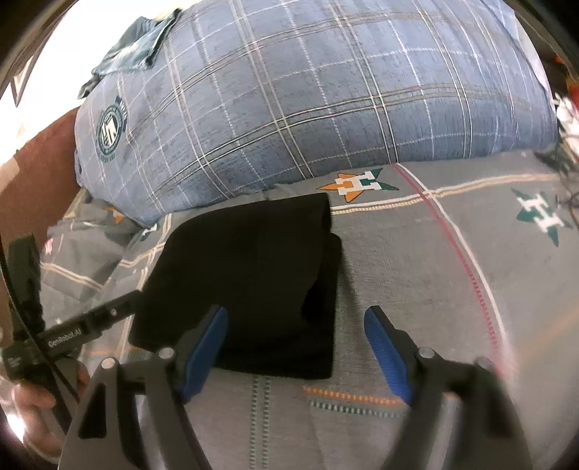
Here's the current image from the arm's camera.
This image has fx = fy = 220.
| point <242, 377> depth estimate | 0.156 metres |
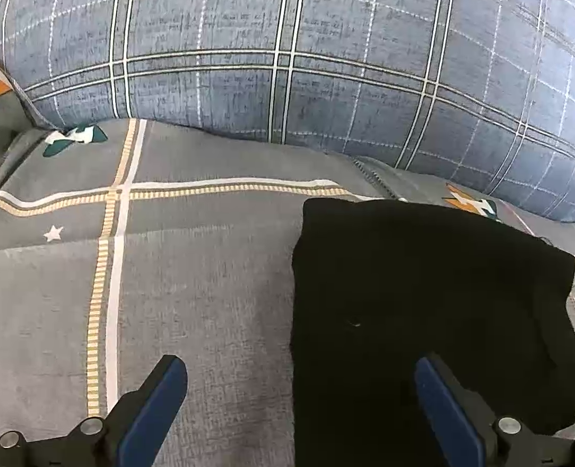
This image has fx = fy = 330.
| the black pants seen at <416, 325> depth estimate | 0.137 metres |
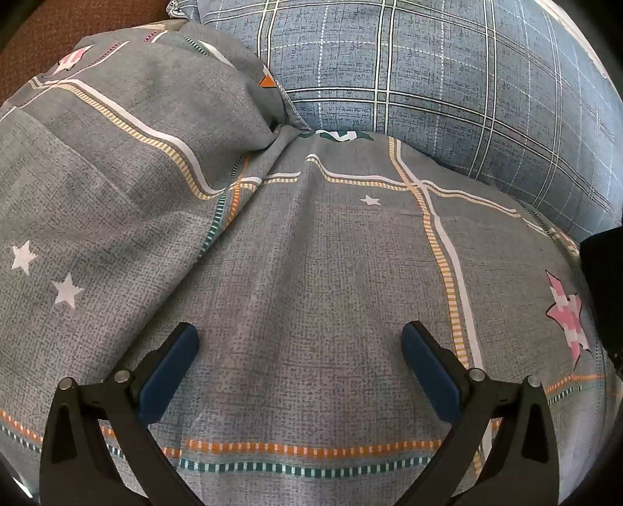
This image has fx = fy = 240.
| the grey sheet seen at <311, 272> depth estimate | 0.136 metres |
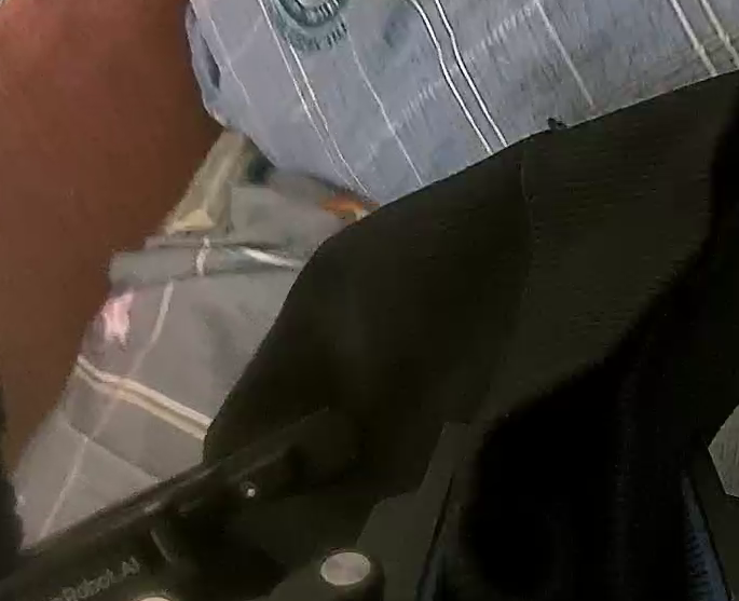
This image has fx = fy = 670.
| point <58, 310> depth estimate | 0.660 metres |
